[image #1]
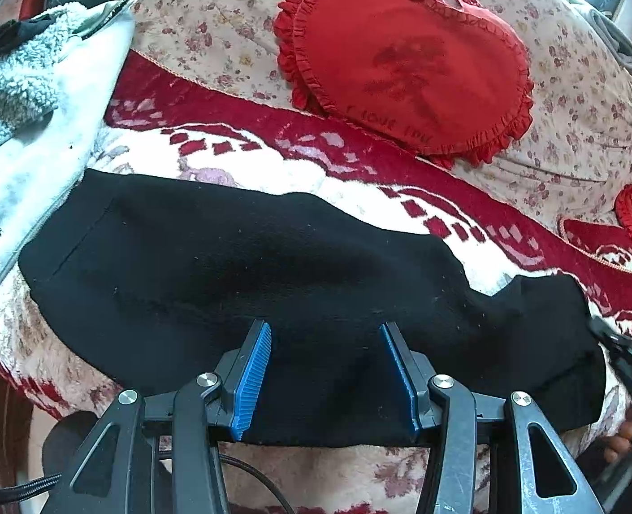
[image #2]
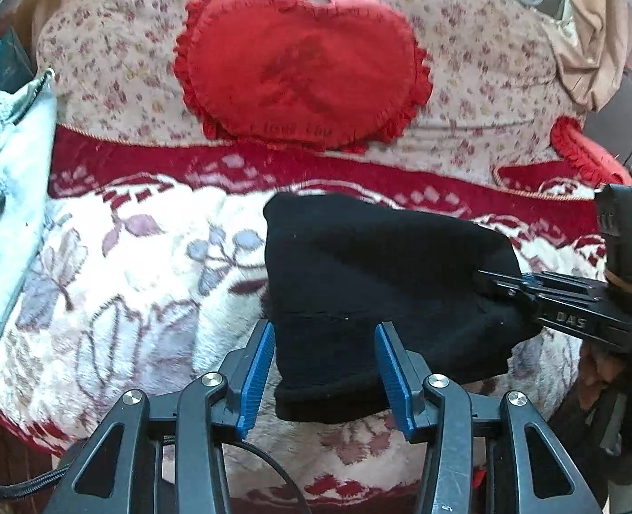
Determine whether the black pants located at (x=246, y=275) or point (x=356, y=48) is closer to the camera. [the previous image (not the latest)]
From the camera's viewpoint, the closer of the black pants located at (x=246, y=275) and point (x=356, y=48) is the black pants located at (x=246, y=275).
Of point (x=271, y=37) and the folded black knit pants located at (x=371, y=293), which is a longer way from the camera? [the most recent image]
Comparing how far point (x=271, y=37) and the folded black knit pants located at (x=371, y=293) are from the camera, the farther is point (x=271, y=37).
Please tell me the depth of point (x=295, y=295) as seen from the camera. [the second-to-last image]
Seen from the camera, point (x=295, y=295) lies at a depth of 150mm.
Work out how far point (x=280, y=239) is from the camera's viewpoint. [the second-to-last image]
Along the camera's viewing axis, point (x=280, y=239) is 157mm out.
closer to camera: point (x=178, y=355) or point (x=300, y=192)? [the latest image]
Weighing point (x=178, y=355) against point (x=300, y=192) for camera distance, the nearer is point (x=178, y=355).
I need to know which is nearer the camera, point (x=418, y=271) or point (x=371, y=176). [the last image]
Of point (x=418, y=271) and point (x=371, y=176), the one in front from the camera's view is point (x=418, y=271).
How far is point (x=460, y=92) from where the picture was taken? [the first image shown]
The distance from the camera to point (x=460, y=92) is 304mm.
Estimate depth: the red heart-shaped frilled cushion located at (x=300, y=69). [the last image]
The estimated depth of the red heart-shaped frilled cushion located at (x=300, y=69) from the camera is 339mm.
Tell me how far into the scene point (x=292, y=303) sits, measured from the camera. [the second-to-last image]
The scene depth at point (x=292, y=303) is 147mm.
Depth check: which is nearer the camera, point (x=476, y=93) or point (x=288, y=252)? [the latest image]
Comparing point (x=476, y=93) with point (x=288, y=252), the nearer to the camera is point (x=288, y=252).
